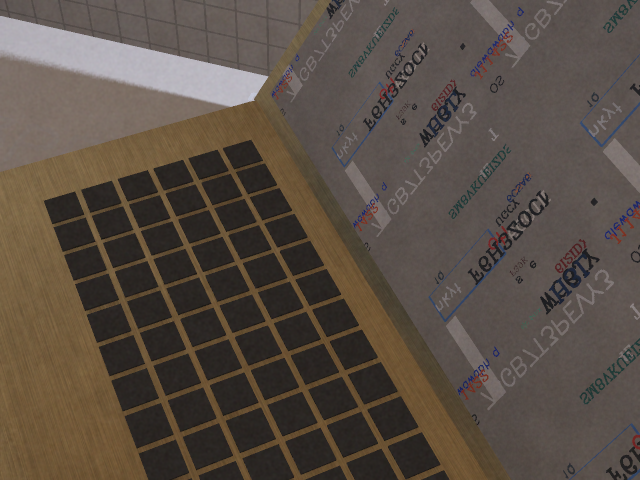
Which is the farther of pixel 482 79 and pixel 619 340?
pixel 482 79

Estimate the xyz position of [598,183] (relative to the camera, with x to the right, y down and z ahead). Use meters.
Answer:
(0.107, -0.022, 0.382)

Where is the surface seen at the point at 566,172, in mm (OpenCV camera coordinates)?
(97, -27, 393)

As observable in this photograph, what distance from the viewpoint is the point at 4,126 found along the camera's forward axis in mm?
547

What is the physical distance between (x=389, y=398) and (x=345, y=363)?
0.025 meters

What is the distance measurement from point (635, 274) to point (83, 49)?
1.191 ft

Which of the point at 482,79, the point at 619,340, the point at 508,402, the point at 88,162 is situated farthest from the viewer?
the point at 88,162

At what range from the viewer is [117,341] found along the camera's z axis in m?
0.442

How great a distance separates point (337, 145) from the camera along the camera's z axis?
1.621ft

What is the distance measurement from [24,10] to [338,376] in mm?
689

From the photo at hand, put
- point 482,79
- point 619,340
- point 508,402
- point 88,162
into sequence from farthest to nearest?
point 88,162 > point 482,79 > point 508,402 > point 619,340

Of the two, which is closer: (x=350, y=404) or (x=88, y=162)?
(x=350, y=404)

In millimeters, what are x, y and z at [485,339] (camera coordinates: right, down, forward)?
(69, 41, 413)

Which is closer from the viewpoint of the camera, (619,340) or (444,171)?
(619,340)

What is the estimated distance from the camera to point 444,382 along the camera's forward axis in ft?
1.402

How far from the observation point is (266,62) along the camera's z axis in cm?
93.9

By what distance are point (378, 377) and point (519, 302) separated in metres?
0.072

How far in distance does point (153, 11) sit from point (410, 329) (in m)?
0.586

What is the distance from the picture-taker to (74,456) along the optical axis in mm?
406

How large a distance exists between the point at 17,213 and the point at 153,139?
81mm

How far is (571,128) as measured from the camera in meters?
0.394

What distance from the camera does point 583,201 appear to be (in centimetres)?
38.6

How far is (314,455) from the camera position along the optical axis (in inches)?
16.08
